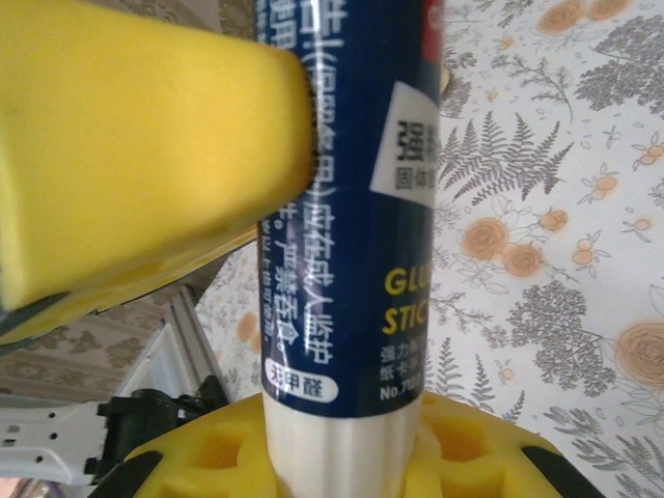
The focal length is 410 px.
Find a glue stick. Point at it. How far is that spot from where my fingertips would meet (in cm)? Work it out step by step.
Where the fingertips would meet: pixel (340, 403), depth ≈ 9.3 cm
Glue stick: pixel (344, 259), depth ≈ 4.9 cm
Forward = object depth - fingertip depth = 4.9 - 9.3 = -4.4 cm
Right of the fingertips ≈ 0.0 cm
Down from the fingertips ≈ -3.4 cm
Total distance = √(forward² + right² + down²) = √((-4.4)² + 0.0² + (-3.4)²) = 5.6 cm
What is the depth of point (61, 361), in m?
0.654
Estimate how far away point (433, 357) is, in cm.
34.5
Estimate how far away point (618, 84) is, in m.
0.328
